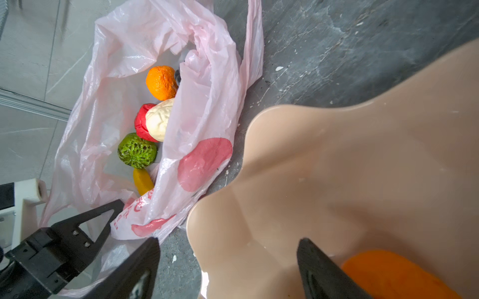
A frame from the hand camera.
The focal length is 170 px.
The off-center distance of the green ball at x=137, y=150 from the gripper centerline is 7 in left.
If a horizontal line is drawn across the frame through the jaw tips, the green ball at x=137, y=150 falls above it.
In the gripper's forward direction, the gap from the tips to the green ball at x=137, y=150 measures 9 in.
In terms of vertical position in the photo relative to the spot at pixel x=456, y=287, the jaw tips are further up.
